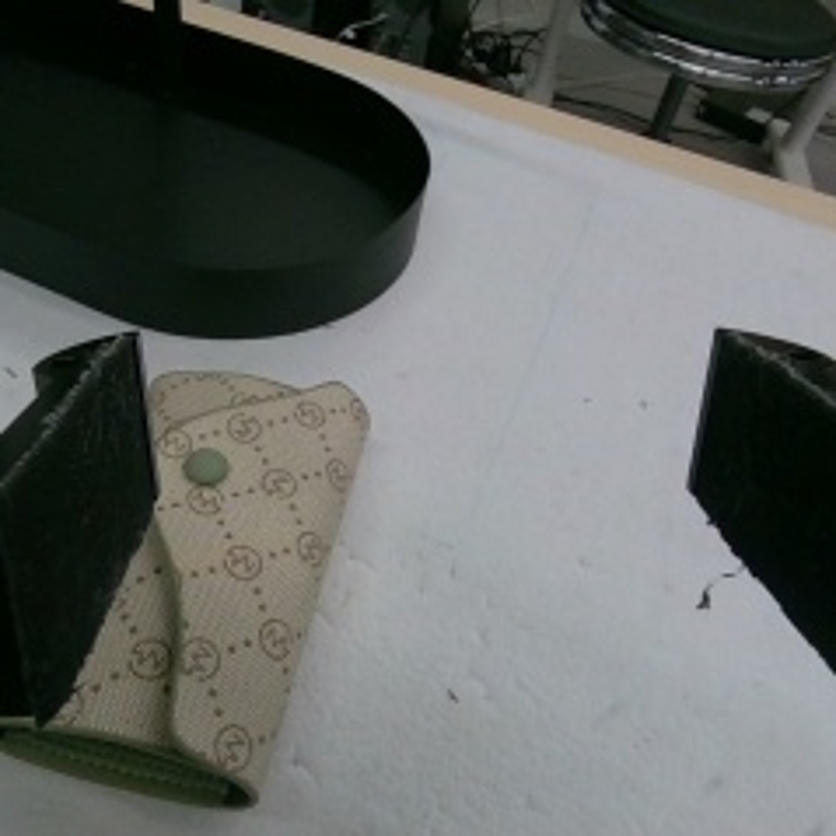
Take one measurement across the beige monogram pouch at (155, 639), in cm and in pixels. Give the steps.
Real span ≈ 10.2 cm
Edge pixels: (113, 782), (234, 377)
Span in the image = √((234 - 113)² + (782 - 377)²) = 423 px
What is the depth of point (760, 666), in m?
0.20
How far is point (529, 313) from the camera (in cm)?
28.8
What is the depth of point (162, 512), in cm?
17.2
